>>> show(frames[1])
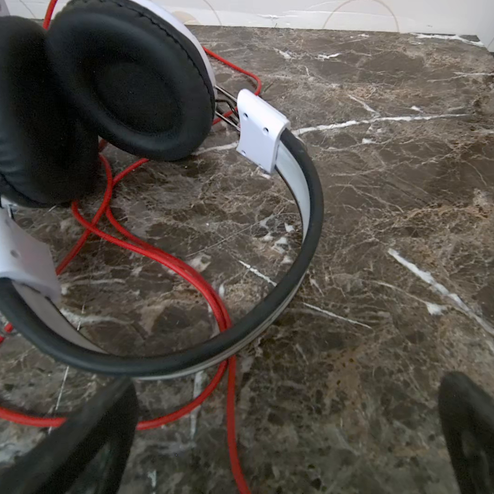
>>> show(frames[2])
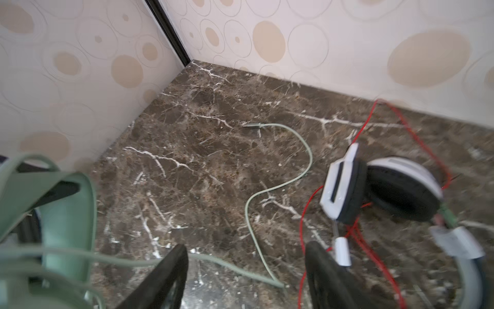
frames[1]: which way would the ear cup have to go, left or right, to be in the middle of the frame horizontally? right
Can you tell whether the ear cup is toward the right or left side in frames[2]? right
